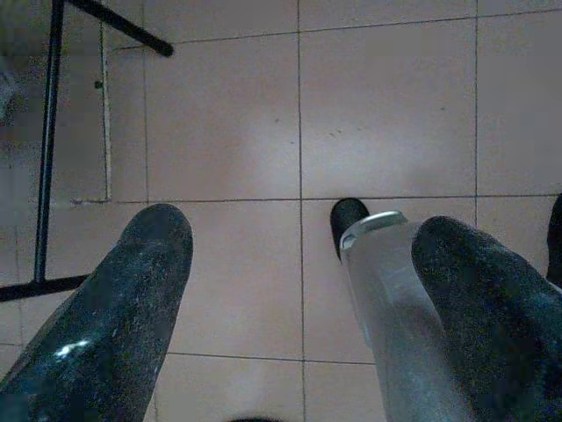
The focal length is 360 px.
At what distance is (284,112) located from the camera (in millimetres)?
606

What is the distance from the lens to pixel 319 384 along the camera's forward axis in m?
0.628

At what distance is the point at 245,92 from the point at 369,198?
277 mm

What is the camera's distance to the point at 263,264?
24.66 inches

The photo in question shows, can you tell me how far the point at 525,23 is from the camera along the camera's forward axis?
1.814ft

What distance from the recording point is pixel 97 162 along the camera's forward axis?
0.653m

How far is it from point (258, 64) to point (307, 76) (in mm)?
87

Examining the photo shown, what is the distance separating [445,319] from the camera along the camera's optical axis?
3.36 inches

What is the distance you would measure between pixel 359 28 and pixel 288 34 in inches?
4.63

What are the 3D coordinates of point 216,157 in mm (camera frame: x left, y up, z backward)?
(118, 92, -626)

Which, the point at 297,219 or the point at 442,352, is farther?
the point at 297,219

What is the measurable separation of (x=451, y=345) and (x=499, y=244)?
0.026 metres

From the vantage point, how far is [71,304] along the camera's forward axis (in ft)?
0.200

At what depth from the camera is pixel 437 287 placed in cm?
8.9

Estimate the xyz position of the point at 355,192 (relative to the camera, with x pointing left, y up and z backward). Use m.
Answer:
(-0.119, 0.030, -0.598)

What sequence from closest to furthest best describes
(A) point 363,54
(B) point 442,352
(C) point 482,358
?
1. (C) point 482,358
2. (B) point 442,352
3. (A) point 363,54

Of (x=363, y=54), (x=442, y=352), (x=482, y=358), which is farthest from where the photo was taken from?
(x=363, y=54)

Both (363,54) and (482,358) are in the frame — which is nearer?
(482,358)

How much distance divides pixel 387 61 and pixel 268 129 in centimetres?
22.5

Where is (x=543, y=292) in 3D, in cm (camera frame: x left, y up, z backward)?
(-4.5, -1.4, -6.2)

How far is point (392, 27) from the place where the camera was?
1.891ft

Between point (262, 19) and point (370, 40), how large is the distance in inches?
7.22

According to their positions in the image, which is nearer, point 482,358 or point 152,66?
point 482,358
